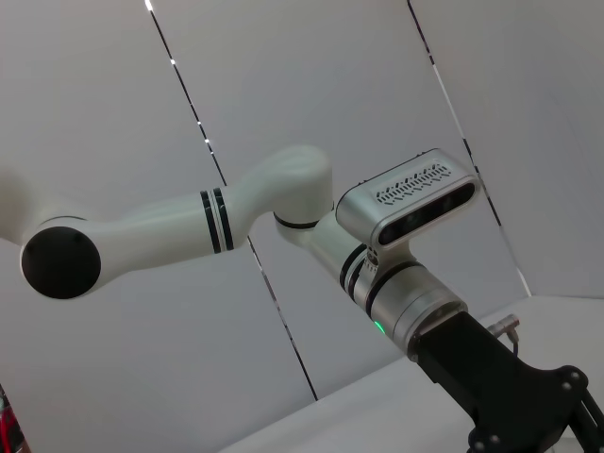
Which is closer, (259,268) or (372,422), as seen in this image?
(372,422)

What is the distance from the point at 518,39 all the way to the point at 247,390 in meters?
0.675

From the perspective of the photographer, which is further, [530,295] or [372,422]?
[530,295]

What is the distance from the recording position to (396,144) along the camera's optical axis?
1006 millimetres

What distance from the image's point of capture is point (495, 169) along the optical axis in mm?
952

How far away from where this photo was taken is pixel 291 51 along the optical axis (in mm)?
990

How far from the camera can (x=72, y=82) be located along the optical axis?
36.61 inches

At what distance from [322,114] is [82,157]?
402 millimetres

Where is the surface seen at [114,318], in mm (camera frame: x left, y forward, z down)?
(310, 921, 145)

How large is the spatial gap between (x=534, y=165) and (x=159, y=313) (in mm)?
630

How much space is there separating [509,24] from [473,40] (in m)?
0.089

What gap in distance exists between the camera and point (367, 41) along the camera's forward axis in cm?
100.3

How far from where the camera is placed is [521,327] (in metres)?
0.853

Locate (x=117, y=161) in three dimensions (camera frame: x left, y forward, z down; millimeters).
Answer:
(311, 936, -108)

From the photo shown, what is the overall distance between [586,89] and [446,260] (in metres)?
0.384

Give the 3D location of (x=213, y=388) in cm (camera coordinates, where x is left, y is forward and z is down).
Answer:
(15.5, 94.1, 26.3)

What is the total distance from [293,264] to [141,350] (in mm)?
284

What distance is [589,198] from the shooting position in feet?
2.541

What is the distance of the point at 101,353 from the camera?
2.997ft

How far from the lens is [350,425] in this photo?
77.5cm

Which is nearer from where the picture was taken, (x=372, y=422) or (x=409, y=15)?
(x=372, y=422)
